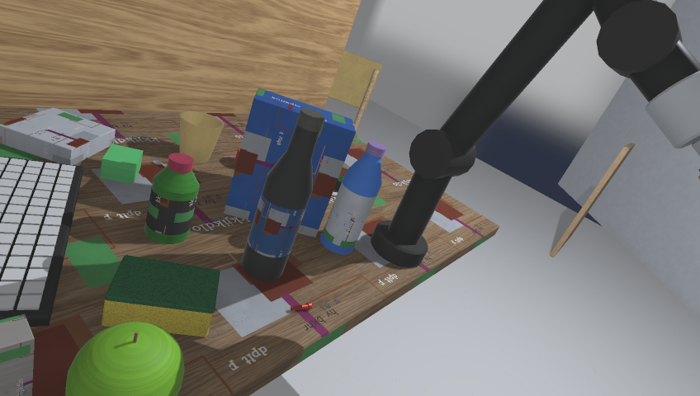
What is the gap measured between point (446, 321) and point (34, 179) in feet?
5.520

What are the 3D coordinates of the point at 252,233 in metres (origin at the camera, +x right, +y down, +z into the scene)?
(-0.127, 0.047, 0.534)

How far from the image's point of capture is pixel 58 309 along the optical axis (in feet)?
1.335

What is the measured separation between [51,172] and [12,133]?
10.9 cm

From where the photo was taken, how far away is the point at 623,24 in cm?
47.0

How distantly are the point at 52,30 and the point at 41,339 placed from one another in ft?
1.875

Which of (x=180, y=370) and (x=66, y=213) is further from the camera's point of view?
(x=66, y=213)

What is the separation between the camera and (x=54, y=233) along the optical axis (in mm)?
470

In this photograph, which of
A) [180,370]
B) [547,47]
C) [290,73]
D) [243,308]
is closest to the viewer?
[180,370]

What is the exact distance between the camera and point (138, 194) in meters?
0.621

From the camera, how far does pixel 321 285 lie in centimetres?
58.7

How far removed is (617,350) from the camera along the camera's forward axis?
2.177m

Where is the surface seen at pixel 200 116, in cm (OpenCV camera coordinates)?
(-28.8, -15.6, 79.2)

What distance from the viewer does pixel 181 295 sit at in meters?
0.424

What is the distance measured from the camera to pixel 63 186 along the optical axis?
1.799 ft

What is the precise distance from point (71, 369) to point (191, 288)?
0.140 m

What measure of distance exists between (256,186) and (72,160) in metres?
0.275

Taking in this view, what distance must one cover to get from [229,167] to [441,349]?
1.271 m

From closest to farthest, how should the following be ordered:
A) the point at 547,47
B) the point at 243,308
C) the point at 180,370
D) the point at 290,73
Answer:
the point at 180,370
the point at 243,308
the point at 547,47
the point at 290,73

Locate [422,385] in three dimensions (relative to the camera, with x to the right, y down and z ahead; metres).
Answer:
(0.259, 0.674, 1.478)

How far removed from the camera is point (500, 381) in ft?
5.394

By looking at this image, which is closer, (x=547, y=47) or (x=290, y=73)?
(x=547, y=47)

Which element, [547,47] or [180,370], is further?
[547,47]
